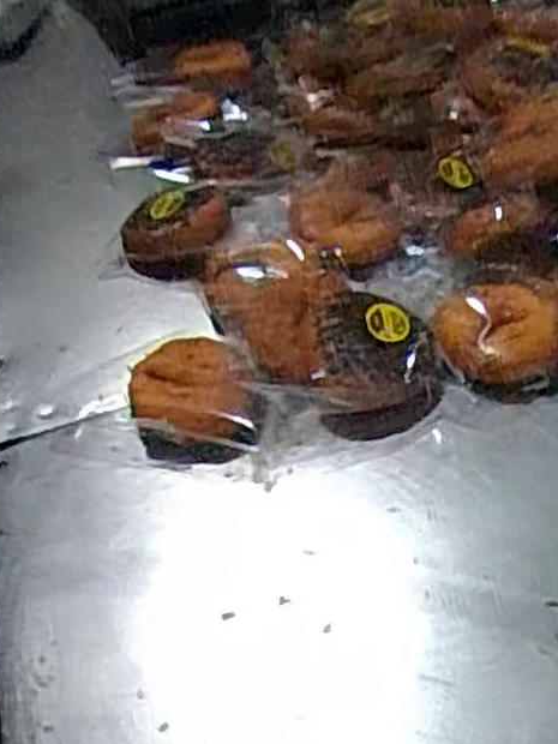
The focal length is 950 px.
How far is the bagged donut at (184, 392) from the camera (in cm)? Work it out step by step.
Endpoints: (128, 398), (256, 398)
Actual span ≈ 9.4 cm
Apparent span = 256 - 128 = 128 px
Distance = focal length × actual span / apparent span = 950 × 9.4 / 128 = 69.8 cm
